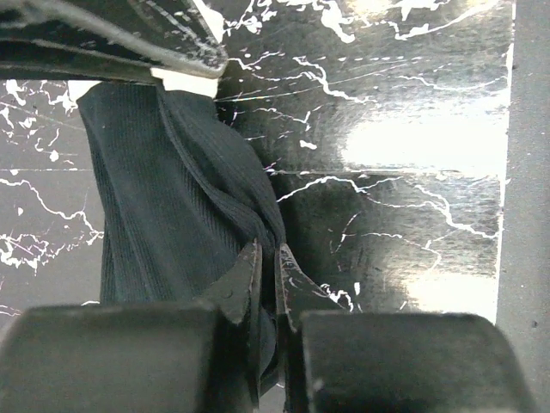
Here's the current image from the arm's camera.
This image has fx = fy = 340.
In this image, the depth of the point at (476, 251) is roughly 0.156 m.
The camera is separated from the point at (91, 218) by 0.212 m.
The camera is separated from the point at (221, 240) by 0.161 m.
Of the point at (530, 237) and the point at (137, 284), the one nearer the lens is the point at (530, 237).
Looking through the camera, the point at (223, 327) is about 0.037 m away.
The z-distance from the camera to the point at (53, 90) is 0.211 m.
